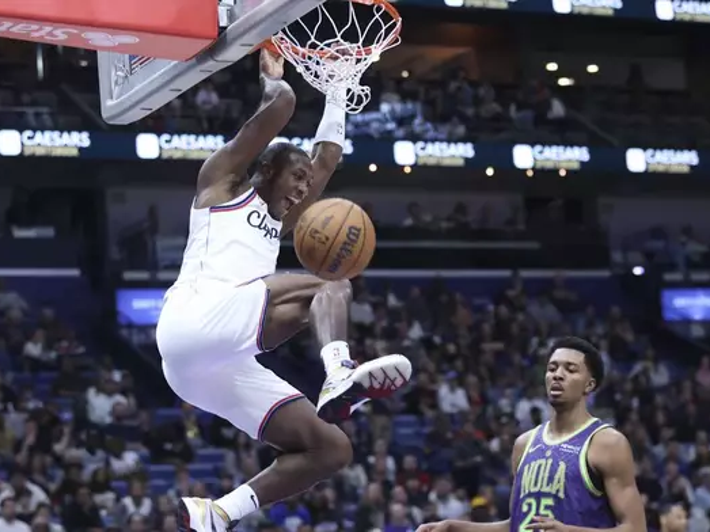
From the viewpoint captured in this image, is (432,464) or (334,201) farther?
(432,464)

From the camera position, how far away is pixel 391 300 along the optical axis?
19585 millimetres

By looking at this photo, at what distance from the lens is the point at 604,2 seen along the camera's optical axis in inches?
750

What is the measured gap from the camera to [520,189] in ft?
78.7

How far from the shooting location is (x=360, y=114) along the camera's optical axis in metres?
18.8

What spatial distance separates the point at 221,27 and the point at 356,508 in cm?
915

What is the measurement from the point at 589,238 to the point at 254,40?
57.7ft

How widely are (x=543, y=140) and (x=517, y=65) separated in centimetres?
548

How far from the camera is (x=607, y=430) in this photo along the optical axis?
6400 mm

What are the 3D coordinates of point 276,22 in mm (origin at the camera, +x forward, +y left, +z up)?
(5926, 316, 979)

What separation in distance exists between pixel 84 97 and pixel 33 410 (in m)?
4.61

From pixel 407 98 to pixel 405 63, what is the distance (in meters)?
4.68

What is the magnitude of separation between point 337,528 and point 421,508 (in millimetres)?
981

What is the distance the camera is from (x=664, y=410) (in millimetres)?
18655

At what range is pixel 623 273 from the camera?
914 inches

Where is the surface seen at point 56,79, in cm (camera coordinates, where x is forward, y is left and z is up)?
(1821, 369, 231)

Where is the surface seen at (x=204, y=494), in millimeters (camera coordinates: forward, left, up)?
(13696, 1399, -2124)

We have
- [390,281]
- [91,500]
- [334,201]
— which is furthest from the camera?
[390,281]

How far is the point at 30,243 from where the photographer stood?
65.4ft

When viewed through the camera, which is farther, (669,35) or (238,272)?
(669,35)

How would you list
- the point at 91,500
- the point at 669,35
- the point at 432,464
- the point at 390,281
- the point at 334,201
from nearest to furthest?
the point at 334,201, the point at 91,500, the point at 432,464, the point at 390,281, the point at 669,35

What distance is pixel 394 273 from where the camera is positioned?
2162cm
